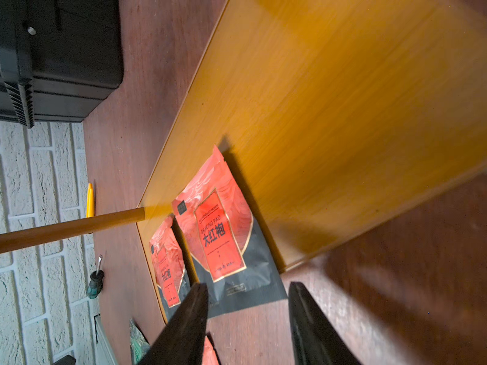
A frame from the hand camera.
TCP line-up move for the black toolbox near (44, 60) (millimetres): left 226, then up 97
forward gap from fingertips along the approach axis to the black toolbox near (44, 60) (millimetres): 190
